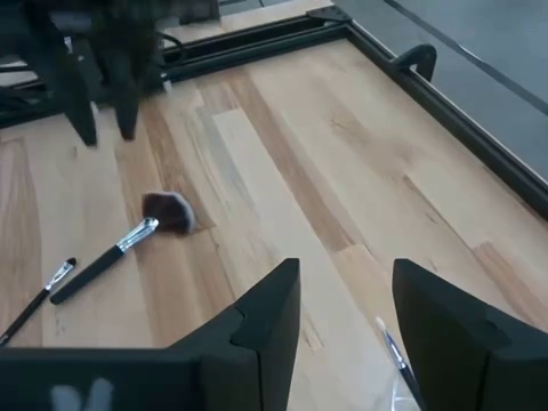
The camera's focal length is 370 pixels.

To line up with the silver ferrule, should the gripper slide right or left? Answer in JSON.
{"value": "left"}
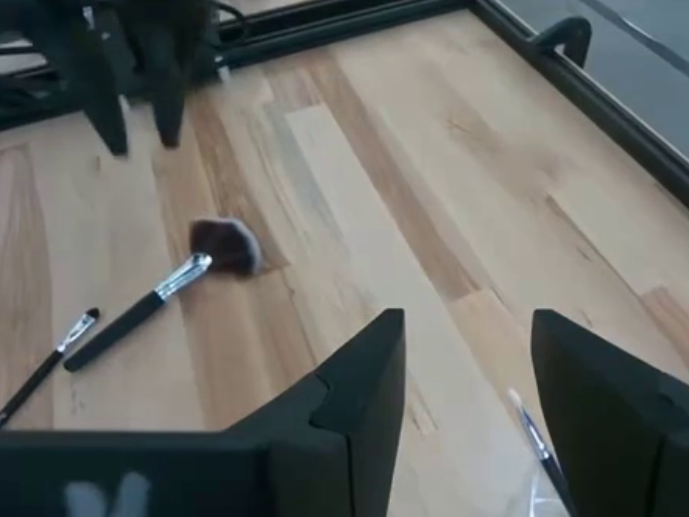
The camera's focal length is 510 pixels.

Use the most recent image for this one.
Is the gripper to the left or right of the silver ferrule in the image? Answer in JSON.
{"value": "right"}
